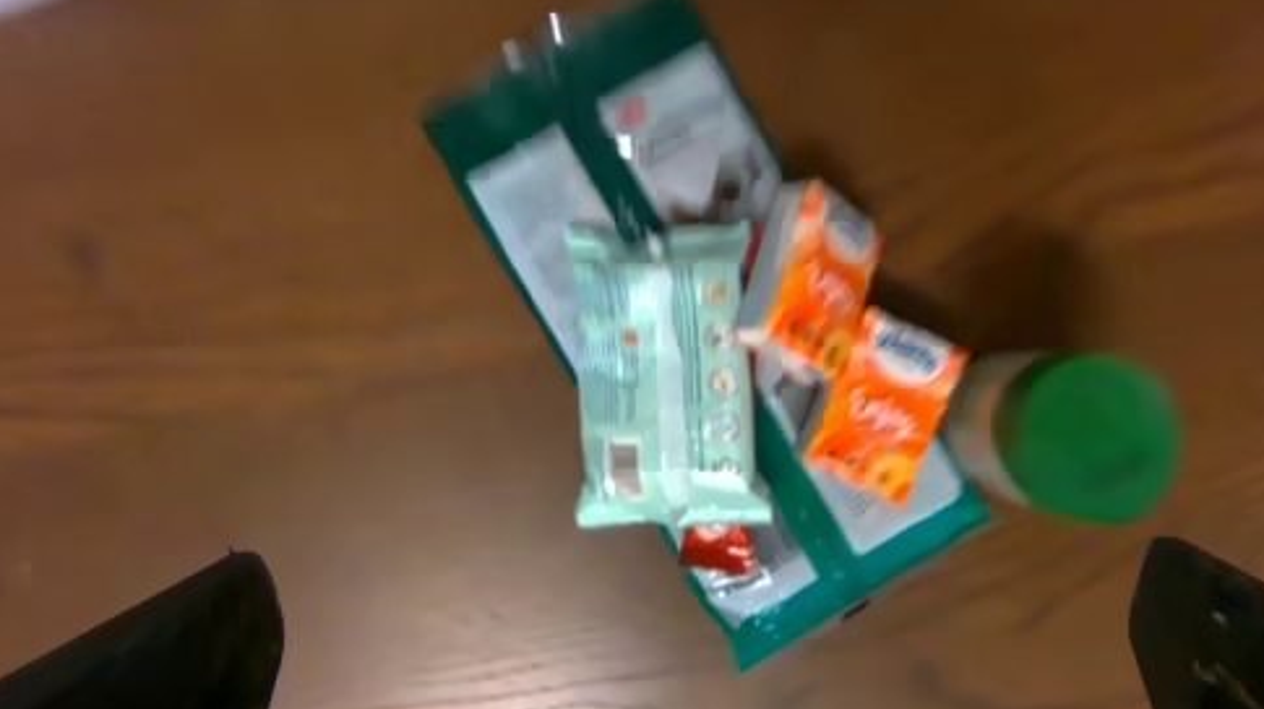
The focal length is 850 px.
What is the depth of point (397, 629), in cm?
39.2
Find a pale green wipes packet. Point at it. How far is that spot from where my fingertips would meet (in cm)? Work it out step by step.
Where the fingertips would meet: pixel (688, 622), depth ≈ 9.5 cm
Pale green wipes packet: pixel (660, 358), depth ≈ 36.6 cm
Forward = object depth - fingertip depth = 36.6 - 9.5 = 27.1 cm
Right of the fingertips ≈ -1.3 cm
Down from the fingertips ≈ -1.5 cm
Total distance = √(forward² + right² + down²) = √(27.1² + (-1.3)² + (-1.5)²) = 27.2 cm
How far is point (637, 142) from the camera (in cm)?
39.5
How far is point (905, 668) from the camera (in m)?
0.401
